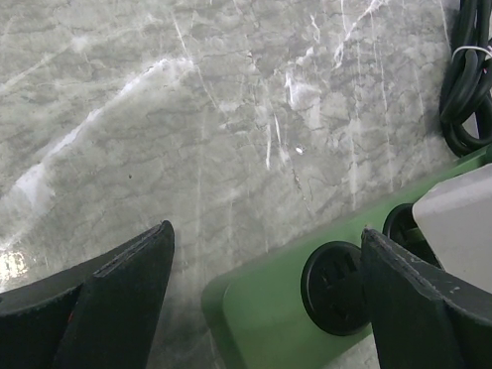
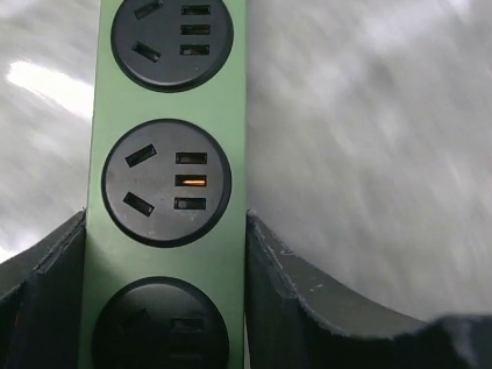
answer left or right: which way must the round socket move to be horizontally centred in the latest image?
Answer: right
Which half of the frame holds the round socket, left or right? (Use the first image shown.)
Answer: right
